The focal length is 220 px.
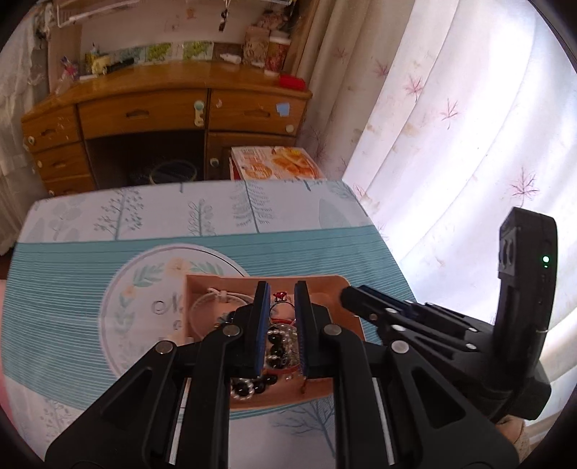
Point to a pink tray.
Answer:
[352,318]

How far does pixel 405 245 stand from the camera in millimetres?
399

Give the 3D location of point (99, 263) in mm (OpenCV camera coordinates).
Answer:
(-238, 48, 212)

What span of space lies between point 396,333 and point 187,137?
80.6 cm

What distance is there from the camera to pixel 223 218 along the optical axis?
1.024ft

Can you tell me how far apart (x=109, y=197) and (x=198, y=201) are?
0.161 m

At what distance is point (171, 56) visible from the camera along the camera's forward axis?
2.526 feet

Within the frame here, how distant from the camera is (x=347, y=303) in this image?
0.149m

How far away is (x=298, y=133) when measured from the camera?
781 millimetres

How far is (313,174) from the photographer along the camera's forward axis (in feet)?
2.014

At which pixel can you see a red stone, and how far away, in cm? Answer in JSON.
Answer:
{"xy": [280, 295], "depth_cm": 24.6}

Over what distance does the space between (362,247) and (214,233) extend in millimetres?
228

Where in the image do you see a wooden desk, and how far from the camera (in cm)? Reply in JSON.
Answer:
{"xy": [144, 112], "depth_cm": 54.4}

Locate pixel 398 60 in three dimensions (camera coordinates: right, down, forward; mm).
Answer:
(268, -386, 352)

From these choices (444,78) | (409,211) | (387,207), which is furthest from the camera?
(387,207)

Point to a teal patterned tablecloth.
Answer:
(72, 289)

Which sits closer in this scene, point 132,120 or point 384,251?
point 384,251

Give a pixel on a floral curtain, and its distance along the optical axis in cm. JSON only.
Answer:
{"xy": [451, 126], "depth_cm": 30.5}

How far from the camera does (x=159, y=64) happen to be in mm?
705

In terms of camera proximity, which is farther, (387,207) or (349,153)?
(349,153)

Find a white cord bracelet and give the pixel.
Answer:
(213, 301)

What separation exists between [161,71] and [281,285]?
89.1 centimetres

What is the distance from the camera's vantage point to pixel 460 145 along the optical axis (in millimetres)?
289
